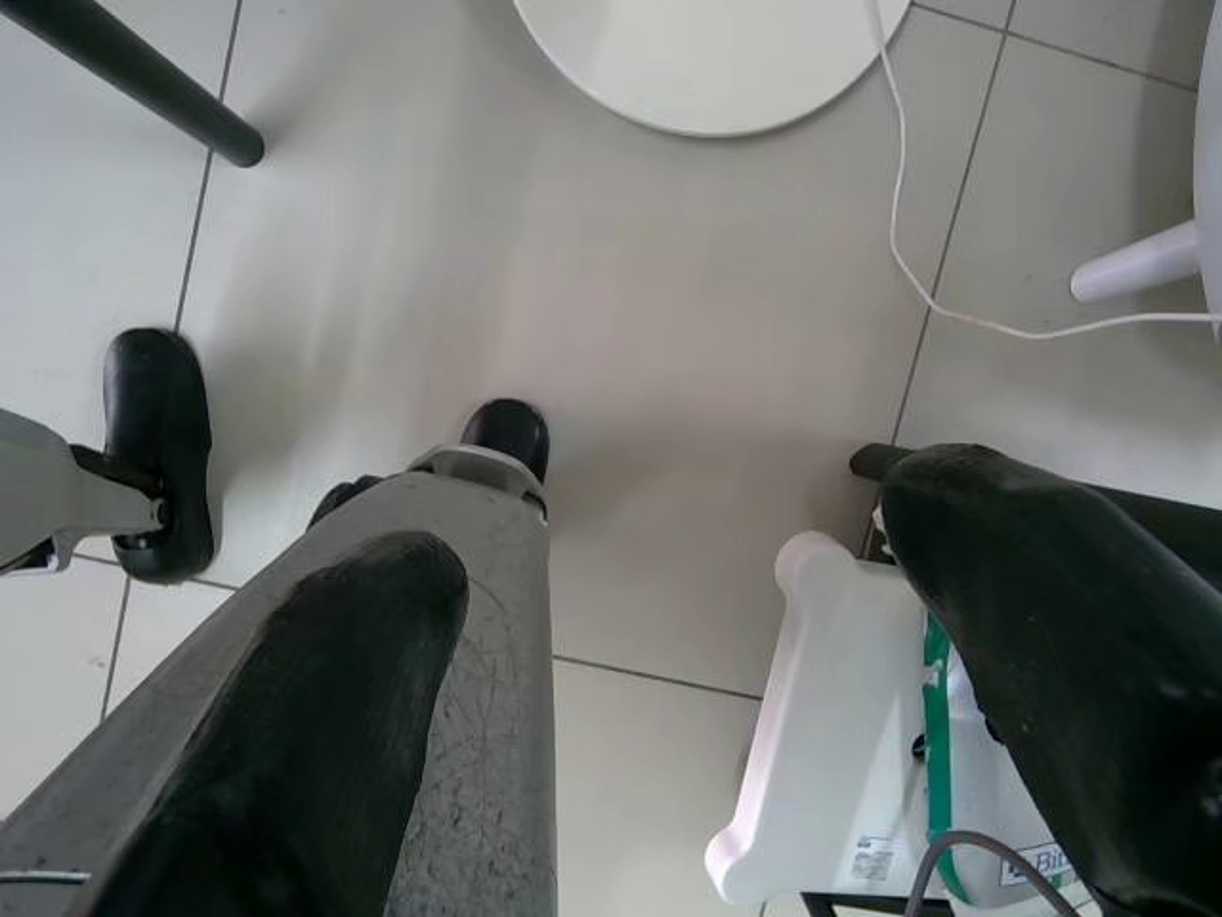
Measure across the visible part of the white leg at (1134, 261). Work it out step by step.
True size ≈ 3.2 cm
Endpoints: (1128, 245), (1145, 287)
Apparent size = √((1145 − 1128)² + (287 − 245)²) = 45 px
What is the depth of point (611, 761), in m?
0.64
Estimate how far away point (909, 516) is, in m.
0.10
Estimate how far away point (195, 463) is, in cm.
58.3
